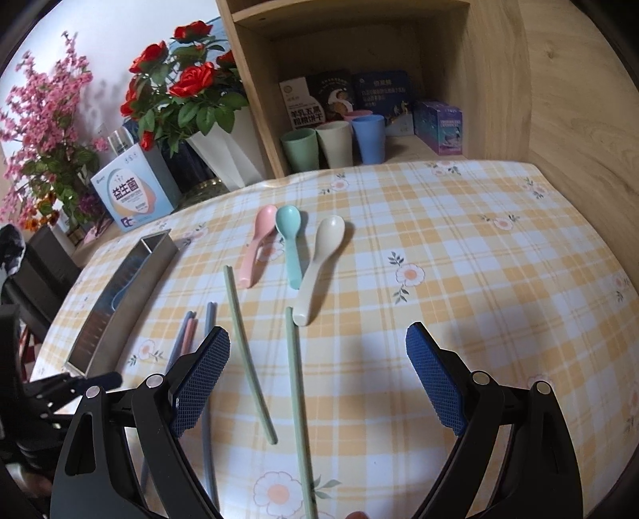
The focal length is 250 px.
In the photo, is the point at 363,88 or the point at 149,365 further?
the point at 363,88

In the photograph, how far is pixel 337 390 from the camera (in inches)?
6.82

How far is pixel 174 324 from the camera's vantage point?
0.261 m

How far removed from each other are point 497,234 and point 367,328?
0.206m

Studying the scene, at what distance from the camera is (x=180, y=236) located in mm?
425

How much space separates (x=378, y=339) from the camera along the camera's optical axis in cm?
19.7

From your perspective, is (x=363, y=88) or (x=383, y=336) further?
(x=363, y=88)

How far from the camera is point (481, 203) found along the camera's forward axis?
11.52 inches

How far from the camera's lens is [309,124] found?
0.551 meters

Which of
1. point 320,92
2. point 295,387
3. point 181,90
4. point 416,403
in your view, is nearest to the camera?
point 416,403

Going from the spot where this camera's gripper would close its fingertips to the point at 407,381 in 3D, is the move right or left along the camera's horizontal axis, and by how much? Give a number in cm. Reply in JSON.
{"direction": "right", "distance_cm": 6.9}

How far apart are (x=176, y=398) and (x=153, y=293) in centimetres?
32.3

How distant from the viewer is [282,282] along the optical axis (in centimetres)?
27.3

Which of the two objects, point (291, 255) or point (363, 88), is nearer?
point (291, 255)

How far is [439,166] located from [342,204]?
21.5 cm

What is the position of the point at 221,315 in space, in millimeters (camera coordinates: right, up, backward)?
(-103, -56, -256)

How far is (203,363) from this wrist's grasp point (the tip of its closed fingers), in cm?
6.4

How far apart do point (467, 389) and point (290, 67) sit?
79.2cm

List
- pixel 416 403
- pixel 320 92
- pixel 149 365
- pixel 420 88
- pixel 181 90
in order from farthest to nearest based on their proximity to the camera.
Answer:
1. pixel 420 88
2. pixel 320 92
3. pixel 181 90
4. pixel 149 365
5. pixel 416 403

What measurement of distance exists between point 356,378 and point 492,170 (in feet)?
1.420

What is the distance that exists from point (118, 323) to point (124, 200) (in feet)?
1.744

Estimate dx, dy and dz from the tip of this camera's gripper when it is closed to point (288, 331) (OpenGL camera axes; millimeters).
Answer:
(-25, -25, -92)

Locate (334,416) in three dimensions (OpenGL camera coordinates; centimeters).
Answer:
(1.5, -11.2, -15.8)

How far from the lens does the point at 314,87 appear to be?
0.481m

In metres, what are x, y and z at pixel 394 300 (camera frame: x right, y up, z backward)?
(0.074, -0.033, -0.222)

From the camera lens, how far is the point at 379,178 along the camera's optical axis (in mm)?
398

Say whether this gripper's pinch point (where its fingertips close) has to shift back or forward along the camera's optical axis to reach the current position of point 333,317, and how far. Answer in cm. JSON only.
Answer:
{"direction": "forward", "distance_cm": 9.4}
